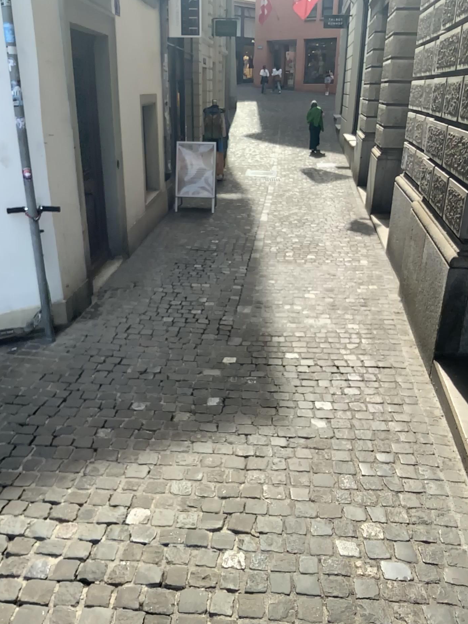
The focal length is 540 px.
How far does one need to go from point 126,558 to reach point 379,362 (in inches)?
91.7

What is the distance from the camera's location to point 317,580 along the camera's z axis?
195 centimetres

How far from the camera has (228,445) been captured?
277 centimetres

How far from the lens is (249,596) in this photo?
6.16 feet

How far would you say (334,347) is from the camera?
400 centimetres

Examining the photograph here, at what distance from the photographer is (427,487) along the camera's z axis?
8.13 ft

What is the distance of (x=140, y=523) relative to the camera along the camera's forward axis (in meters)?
2.20

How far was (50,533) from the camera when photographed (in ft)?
6.99

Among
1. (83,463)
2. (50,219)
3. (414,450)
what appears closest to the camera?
(83,463)

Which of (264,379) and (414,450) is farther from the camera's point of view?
(264,379)

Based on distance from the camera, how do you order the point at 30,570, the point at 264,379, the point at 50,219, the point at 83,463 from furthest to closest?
1. the point at 50,219
2. the point at 264,379
3. the point at 83,463
4. the point at 30,570

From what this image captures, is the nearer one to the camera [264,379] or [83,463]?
[83,463]

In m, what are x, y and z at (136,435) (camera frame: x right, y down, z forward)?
(-0.51, 0.65, 2.84)

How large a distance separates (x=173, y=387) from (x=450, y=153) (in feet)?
8.10

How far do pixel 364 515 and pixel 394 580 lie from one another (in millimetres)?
347

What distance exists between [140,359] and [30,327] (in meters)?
0.91

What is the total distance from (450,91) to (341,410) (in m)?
2.35

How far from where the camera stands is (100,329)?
13.8ft

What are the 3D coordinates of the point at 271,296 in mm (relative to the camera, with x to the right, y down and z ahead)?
(349, -138, 4987)

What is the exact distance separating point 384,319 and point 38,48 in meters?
3.30

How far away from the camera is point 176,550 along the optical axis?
207 cm

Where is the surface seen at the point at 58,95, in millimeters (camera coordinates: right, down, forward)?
(-1239, -1521, 3765)
